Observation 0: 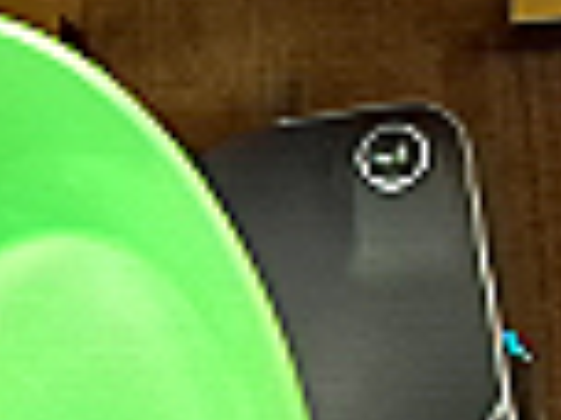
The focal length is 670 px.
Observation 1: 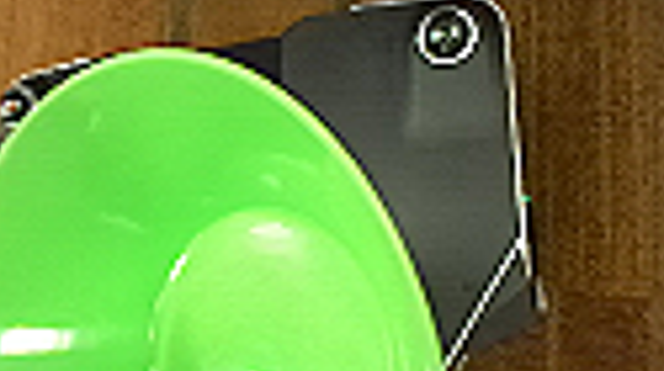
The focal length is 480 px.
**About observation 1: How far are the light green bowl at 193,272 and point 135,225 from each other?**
Best guess: 2.9 centimetres.

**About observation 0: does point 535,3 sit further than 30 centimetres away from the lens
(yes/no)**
Yes.

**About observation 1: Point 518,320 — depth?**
42.9 centimetres.

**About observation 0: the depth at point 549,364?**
Roughly 74.4 centimetres from the viewpoint.

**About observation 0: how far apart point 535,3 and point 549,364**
It's about 37.2 centimetres.

